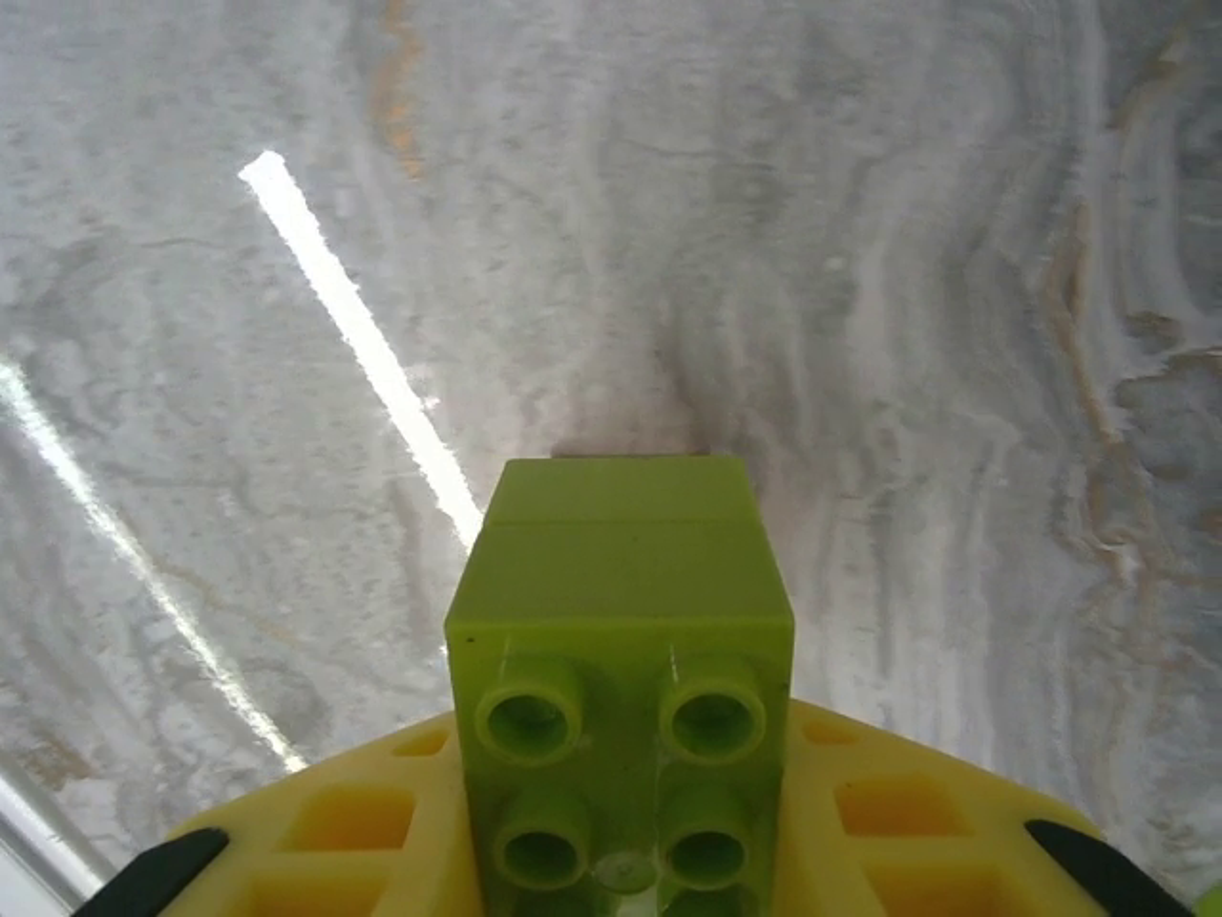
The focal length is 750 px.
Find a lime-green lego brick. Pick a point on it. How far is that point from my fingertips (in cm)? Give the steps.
Where the fingertips would meet: at (622, 741), depth: about 9.3 cm
Lime-green lego brick: at (652, 488), depth: about 9.3 cm
Ahead = object depth - fingertip depth = 9.3 - 9.3 = 0.0 cm
Right of the fingertips: about 0.4 cm
Down from the fingertips: about -3.2 cm
Straight-line distance = sqrt(ahead^2 + right^2 + down^2) = sqrt(0.0^2 + 0.4^2 + (-3.2)^2) = 3.2 cm
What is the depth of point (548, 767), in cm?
7.2
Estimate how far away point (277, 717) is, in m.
0.175
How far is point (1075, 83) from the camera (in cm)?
11.4
